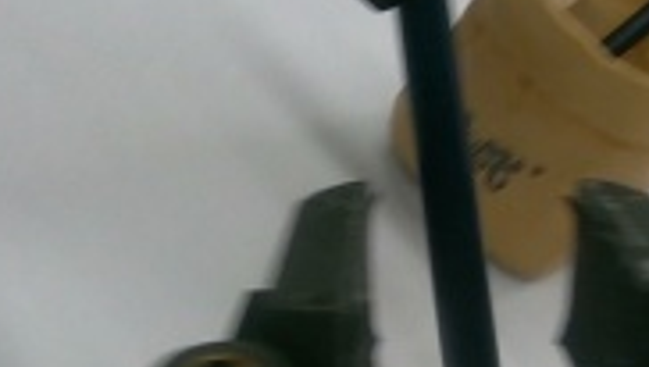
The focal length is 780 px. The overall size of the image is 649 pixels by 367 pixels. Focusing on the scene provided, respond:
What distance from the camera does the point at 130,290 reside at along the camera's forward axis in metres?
0.19

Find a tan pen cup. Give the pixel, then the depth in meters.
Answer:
(558, 137), 0.204 meters

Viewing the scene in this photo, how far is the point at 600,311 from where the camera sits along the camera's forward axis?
87 mm

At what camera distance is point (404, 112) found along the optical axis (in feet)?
0.82

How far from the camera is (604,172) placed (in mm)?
206

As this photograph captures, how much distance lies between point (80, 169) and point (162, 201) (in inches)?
0.89

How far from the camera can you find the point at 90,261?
19.6 cm

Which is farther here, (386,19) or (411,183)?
(386,19)

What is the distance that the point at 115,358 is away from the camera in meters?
0.18

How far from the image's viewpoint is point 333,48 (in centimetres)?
29.9

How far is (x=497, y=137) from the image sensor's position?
216 mm

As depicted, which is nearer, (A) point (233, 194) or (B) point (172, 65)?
(A) point (233, 194)

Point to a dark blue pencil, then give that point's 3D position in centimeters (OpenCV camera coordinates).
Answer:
[458, 326], at (1.6, 1.7, 9.0)

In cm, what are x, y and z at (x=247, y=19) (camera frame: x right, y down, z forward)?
(-2.6, -5.9, 29.6)

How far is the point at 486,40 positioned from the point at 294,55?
0.09m

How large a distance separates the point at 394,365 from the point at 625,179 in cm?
8.2

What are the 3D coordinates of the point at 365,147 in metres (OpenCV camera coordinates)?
(0.014, -0.011, 0.261)

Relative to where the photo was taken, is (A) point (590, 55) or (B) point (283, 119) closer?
(A) point (590, 55)

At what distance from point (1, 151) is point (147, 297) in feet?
0.19
